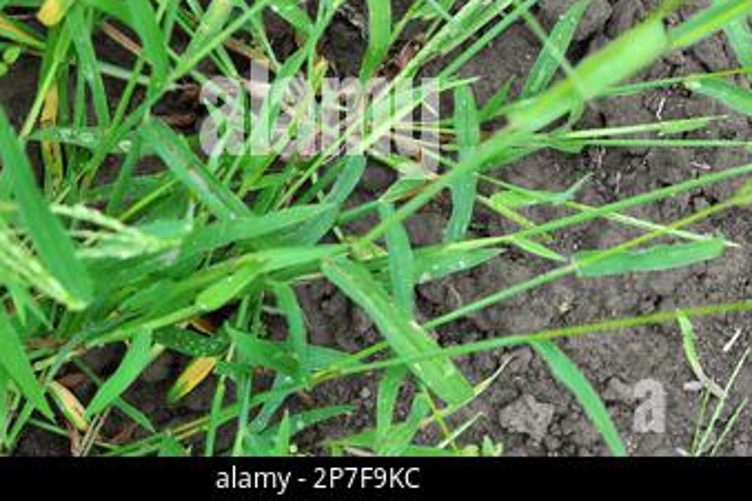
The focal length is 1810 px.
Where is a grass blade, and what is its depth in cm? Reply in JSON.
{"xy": [402, 333], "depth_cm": 73.1}
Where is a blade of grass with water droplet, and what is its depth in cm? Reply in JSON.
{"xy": [38, 213], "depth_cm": 64.5}
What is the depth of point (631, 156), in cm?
86.8
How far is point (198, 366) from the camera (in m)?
0.789
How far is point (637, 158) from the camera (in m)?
0.868
